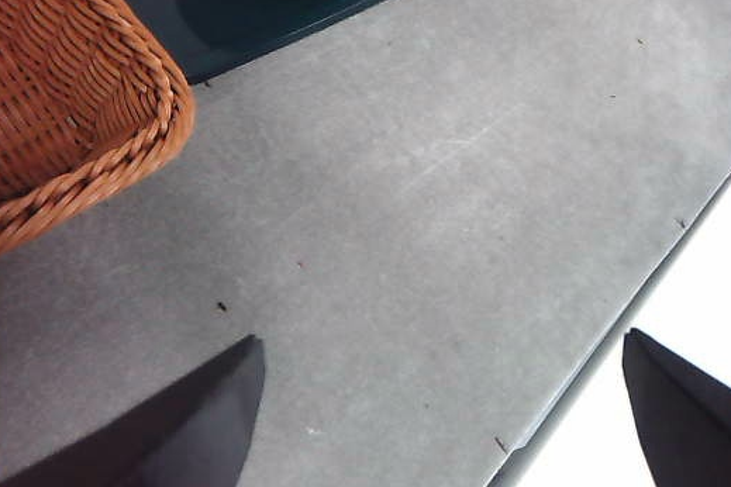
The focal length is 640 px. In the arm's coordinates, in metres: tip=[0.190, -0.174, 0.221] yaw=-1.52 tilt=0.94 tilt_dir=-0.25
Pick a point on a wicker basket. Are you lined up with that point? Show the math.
Wicker basket: at (89, 104)
Spot straight below the gripper: (280, 473)
Gap right in the picture ≈ -0.110 m
Gap up in the picture ≈ 0.148 m
Picture right, in the arm's axes = (cos(yaw), sin(yaw)) = (cos(-1.52), sin(-1.52)) = (0.051, -0.999)
Picture up, in the arm's axes = (-sin(yaw), cos(yaw)) = (0.999, 0.051)
Move = gap right * picture right + gap up * picture up = -0.110 * (0.051, -0.999) + 0.148 * (0.999, 0.051) = (0.142, 0.117) m
New position = tip + move = (0.190, -0.174) + (0.142, 0.117) = (0.332, -0.057) m
Distance to move = sqrt(0.142^2 + 0.117^2) = 0.184 m
Lined up (within 0.02 m)? 0.184 >= 0.02, so no
